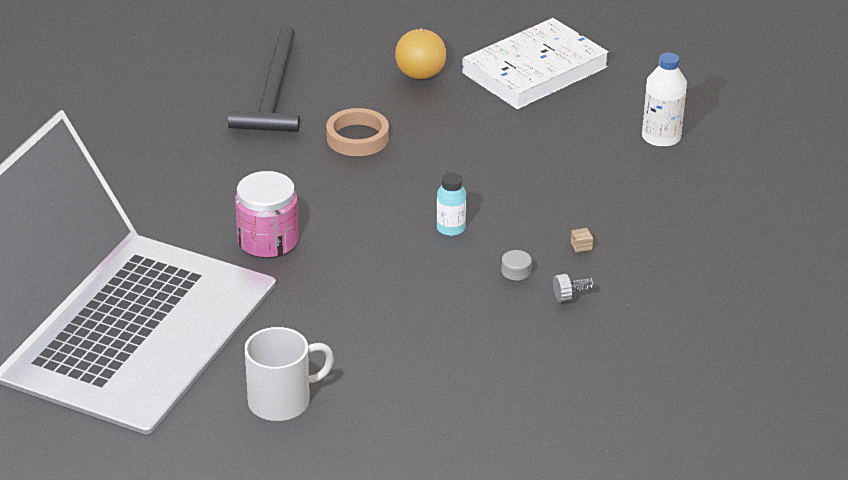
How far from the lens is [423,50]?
3199 millimetres

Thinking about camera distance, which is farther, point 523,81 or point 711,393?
point 523,81

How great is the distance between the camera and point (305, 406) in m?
2.617

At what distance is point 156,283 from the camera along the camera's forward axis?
2803mm

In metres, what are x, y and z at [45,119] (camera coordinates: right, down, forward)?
(-0.598, -0.191, 3.146)

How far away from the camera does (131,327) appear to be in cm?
272.7

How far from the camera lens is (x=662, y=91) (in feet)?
9.995

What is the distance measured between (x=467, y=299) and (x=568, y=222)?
9.34 inches

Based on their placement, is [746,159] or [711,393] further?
[746,159]

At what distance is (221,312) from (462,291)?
342 mm

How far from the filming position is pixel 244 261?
286.6 cm

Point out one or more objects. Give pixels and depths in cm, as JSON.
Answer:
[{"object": "hammer", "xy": [270, 94], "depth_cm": 316.4}, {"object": "jar", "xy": [266, 214], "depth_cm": 282.2}]

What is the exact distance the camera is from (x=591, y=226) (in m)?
2.941

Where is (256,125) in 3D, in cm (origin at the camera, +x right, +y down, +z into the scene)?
(-26.2, -17.9, 311.5)

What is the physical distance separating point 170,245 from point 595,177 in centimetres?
65.7

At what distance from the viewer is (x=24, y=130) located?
3122 mm

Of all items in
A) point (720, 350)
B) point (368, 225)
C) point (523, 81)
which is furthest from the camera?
point (523, 81)

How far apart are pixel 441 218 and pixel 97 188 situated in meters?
0.498
